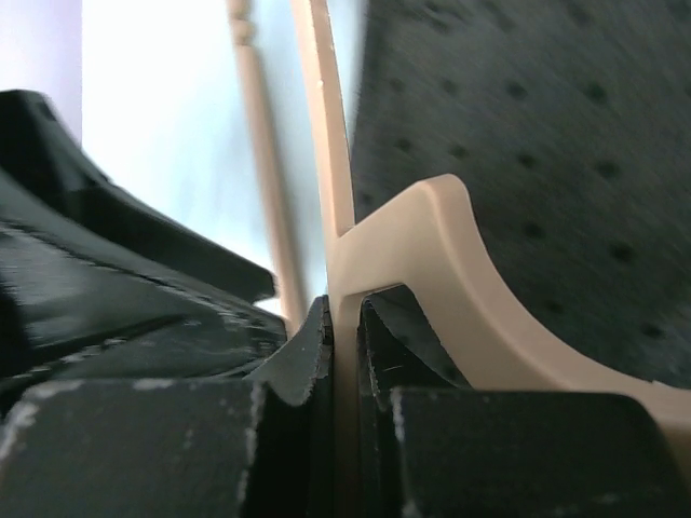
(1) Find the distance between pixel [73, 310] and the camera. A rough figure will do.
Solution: About 119 millimetres
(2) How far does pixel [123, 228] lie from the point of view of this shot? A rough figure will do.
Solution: About 168 millimetres
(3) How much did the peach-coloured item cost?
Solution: The photo doesn't show its price, so I can't tell.
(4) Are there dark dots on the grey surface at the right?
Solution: Yes, the grey surface has dark dots spread across it.
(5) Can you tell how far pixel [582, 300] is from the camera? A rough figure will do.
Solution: About 109 millimetres
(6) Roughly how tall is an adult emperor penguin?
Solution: A little over 1 metre
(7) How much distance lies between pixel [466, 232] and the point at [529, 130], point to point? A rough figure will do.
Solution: About 61 millimetres
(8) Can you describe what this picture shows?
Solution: A close-up of black gripper fingers around a smooth, peach-coloured piece that looks like part of a hanger, with a dark grey dotted surface behind it.
